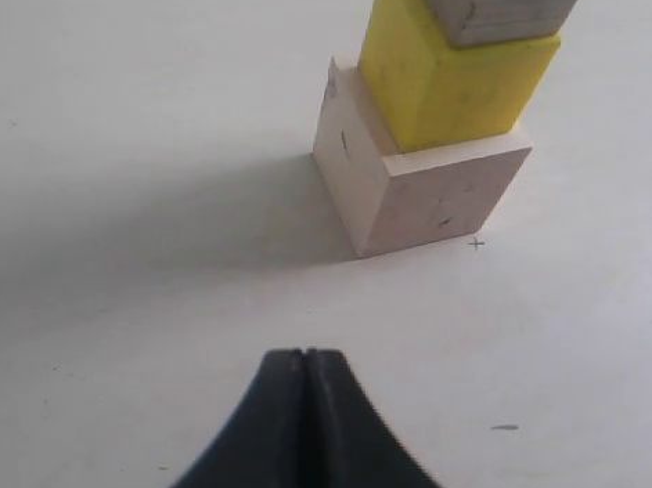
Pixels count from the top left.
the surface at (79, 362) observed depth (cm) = 32
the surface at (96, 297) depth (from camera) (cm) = 34
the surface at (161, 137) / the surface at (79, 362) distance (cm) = 15
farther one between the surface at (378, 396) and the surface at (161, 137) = surface at (161, 137)
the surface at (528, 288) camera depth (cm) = 39
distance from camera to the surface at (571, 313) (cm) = 38
